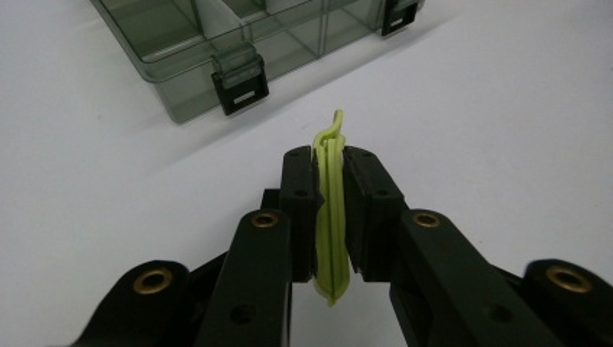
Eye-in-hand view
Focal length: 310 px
The estimated depth of point (83, 93) from the camera is 17.6 centimetres.
The scene depth at point (344, 23) is 18.6 centimetres.
The depth of point (182, 272) is 6.1 centimetres.
